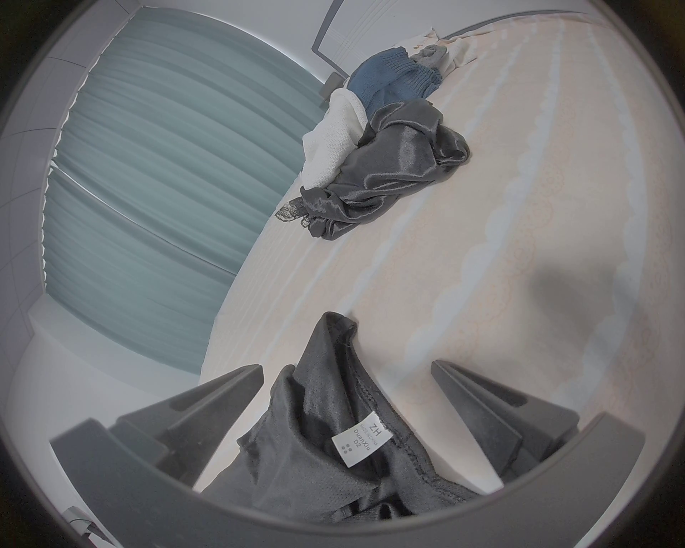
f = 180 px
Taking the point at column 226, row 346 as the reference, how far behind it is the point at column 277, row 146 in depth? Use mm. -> About 639 mm.
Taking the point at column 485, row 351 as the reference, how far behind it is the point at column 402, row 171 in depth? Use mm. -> About 74 mm.
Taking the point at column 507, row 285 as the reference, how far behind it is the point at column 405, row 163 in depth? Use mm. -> About 68 mm.
